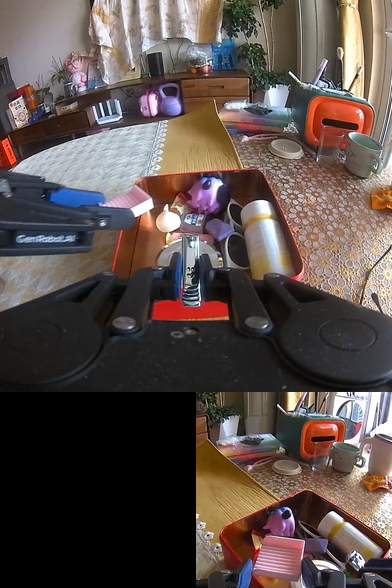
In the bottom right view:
(1) Along the viewing direction, how far away is the spot at (287,460)?
Solution: 0.58 m.
(2) Which is the more faraway one, the pink ribbed soap dish located at (280,558) or the wooden board located at (218,490)?
Solution: The wooden board.
(3) Which object lies further away from the lens, the spot at (242,549) or the spot at (387,535)?
Solution: The spot at (387,535).
(4) What is the distance between the camera and the spot at (254,517)?
Solution: 0.27 m.
(5) When you look at this picture and think about how far things are from the camera, which would you say is nearer, the spot at (343,501) or the spot at (363,414)?
Solution: The spot at (343,501).
